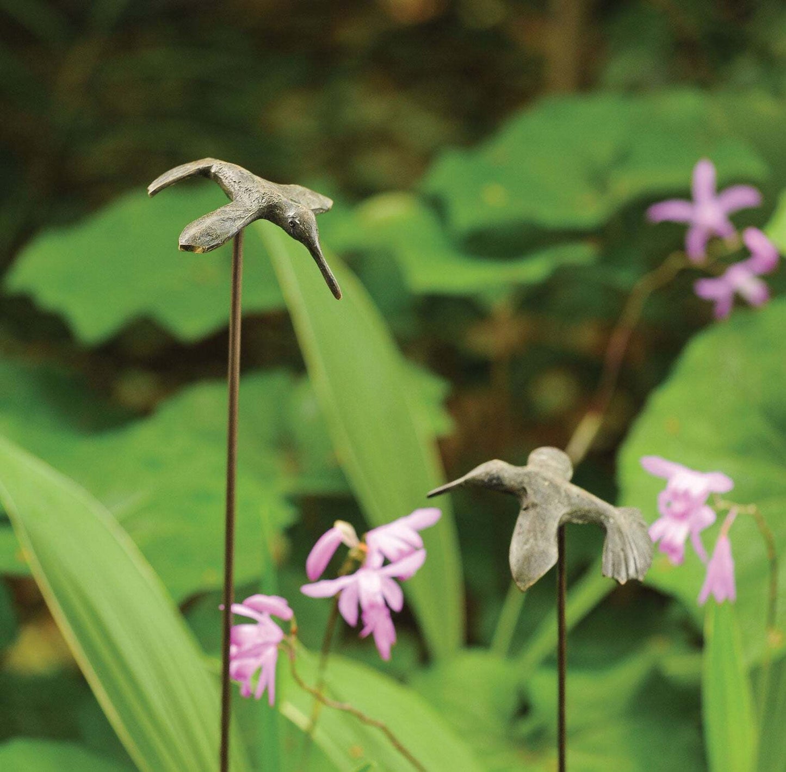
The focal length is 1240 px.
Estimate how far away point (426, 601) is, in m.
0.82
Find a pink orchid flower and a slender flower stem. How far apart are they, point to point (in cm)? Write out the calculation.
Pink orchid flower: pixel (375, 540), depth ≈ 50.0 cm
Slender flower stem: pixel (771, 561), depth ≈ 55.0 cm
Gap in the image plane ≈ 17.6 cm
Depth gap = 55.0 - 50.0 = 5.0 cm
Distance = √(gap in the image plane² + depth gap²) = √(17.6² + 5.0²) = 18.3 cm
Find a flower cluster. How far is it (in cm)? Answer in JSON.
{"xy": [349, 589], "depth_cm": 49.6}
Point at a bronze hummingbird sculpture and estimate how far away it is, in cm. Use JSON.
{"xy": [556, 512], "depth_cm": 43.1}
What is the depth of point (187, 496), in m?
0.79
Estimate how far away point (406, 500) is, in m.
0.82
